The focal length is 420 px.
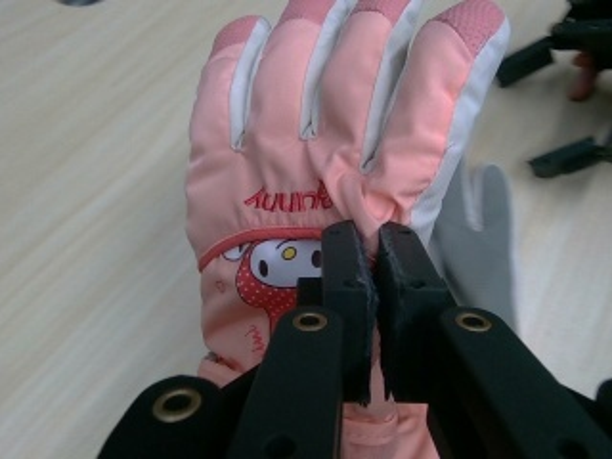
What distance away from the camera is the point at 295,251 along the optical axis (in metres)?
0.126

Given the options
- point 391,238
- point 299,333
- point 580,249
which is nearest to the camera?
point 299,333

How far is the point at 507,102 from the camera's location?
307 mm

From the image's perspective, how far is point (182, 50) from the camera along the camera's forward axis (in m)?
0.314

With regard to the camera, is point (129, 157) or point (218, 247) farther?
point (129, 157)

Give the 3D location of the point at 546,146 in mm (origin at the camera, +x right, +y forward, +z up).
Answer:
(175, 291, 61)

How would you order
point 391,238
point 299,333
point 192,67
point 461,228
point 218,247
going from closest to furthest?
point 299,333
point 391,238
point 218,247
point 461,228
point 192,67

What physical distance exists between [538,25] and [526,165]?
6.01 inches

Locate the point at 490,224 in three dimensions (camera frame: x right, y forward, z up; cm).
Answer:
(10.6, 23.3, 0.3)

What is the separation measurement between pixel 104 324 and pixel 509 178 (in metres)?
0.268

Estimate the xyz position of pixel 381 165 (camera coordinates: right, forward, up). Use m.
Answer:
(0.022, 0.119, 0.019)

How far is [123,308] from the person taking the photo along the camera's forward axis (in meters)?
0.231

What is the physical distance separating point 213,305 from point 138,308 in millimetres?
126

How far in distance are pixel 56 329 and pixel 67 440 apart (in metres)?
0.056

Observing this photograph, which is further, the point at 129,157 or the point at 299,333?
the point at 129,157

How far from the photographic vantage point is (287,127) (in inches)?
5.40

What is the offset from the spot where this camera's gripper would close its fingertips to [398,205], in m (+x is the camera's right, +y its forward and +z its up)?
(0.011, 0.007, 0.013)

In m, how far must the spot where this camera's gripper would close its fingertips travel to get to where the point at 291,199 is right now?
0.033

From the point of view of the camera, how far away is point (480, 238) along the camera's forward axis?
0.227 m

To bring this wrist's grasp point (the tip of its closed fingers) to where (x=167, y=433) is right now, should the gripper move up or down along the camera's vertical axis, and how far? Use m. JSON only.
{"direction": "down", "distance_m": 0.019}

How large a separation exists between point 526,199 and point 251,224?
0.218 m

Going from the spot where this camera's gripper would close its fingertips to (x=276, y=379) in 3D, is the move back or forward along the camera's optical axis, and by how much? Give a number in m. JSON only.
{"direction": "back", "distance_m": 0.053}

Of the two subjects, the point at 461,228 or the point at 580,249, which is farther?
the point at 580,249

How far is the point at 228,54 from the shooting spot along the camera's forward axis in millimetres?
152

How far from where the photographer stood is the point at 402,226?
0.112 m

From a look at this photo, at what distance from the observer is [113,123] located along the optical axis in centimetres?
28.3

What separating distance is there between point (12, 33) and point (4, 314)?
215 millimetres
